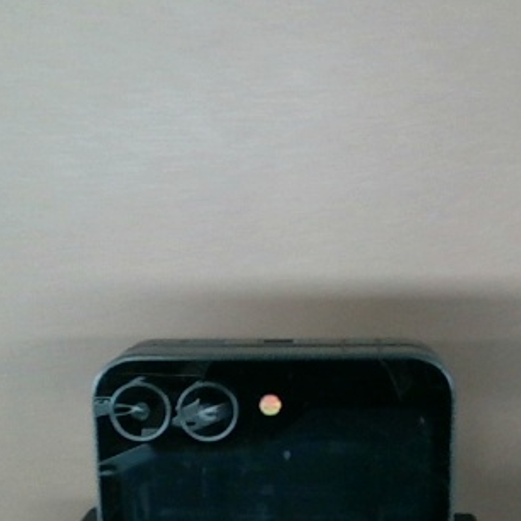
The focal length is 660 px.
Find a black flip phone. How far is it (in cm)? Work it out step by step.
Location: (274, 470)
Edges: (99, 514), (450, 514)
Size in the image = 450 - 99 = 351 px
Physical size ≈ 6.9 cm
Distance from the camera = focal length · physical size / size in the image = 660 · 6.9 / 351 = 13.0 cm
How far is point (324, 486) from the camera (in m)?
0.129
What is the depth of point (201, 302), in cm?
18.1
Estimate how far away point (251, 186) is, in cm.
17.8
